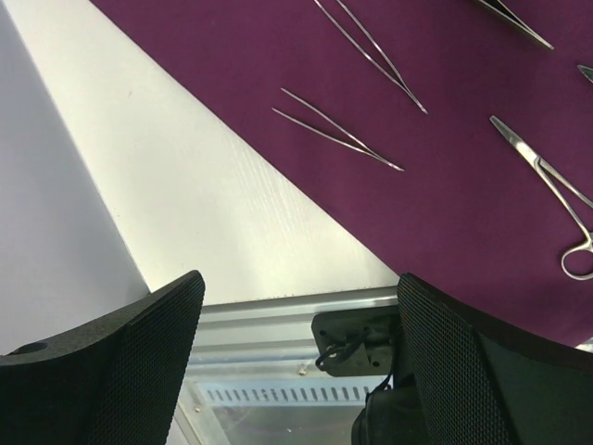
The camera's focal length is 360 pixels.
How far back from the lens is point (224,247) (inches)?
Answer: It's roughly 13 inches from the lens.
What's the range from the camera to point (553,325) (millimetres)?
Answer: Roughly 284 millimetres.
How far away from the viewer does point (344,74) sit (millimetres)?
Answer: 237 millimetres from the camera.
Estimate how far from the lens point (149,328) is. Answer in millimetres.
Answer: I'd estimate 95 millimetres.
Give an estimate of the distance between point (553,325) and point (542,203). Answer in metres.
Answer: Looks like 0.11 metres.
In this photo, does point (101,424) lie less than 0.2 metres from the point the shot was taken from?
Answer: yes
